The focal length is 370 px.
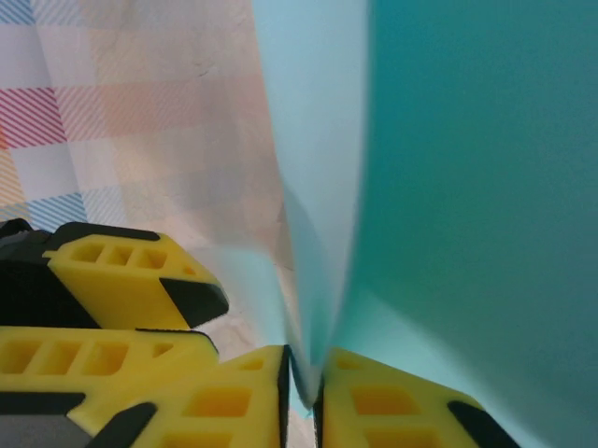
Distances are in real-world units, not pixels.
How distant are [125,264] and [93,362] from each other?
0.046 meters

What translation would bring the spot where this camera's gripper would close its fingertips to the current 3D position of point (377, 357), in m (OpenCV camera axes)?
(0.024, 0.006, 0.020)

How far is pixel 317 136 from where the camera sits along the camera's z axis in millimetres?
109

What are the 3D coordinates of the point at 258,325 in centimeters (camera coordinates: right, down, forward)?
(-1.7, 4.8, 17.7)

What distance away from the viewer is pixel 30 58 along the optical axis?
55.6 centimetres

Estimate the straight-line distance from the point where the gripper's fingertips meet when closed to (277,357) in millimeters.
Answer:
14

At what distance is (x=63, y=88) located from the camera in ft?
1.537

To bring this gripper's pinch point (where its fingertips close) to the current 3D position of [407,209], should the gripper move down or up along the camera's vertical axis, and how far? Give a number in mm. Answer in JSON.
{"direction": "up", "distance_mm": 39}

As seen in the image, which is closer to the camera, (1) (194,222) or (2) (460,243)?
(2) (460,243)

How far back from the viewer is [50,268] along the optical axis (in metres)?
0.128

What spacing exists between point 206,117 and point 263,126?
0.046 meters

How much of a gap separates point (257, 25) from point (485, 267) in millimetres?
98

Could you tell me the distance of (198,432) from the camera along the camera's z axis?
2.21 inches

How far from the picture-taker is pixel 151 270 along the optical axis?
5.20 inches

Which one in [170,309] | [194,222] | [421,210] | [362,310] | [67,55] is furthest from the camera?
[67,55]

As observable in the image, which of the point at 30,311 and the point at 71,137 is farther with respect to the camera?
the point at 71,137

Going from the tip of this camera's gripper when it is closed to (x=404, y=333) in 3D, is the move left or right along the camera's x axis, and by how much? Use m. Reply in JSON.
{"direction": "right", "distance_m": 0.029}

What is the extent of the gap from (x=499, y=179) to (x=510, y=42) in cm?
2.4

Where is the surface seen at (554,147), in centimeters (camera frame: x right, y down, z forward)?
(4.4, -1.3, 6.2)

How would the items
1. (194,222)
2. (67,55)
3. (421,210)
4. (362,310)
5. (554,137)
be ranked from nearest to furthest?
(554,137) < (421,210) < (362,310) < (194,222) < (67,55)

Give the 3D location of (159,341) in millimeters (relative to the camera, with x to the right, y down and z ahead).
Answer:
(-41, 35, 111)

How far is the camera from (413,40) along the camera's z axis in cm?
7.7

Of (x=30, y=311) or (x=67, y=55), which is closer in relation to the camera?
(x=30, y=311)

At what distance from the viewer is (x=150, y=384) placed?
102mm

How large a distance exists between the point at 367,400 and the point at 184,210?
0.565 feet

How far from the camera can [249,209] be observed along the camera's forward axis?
153mm

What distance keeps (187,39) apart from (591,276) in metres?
0.162
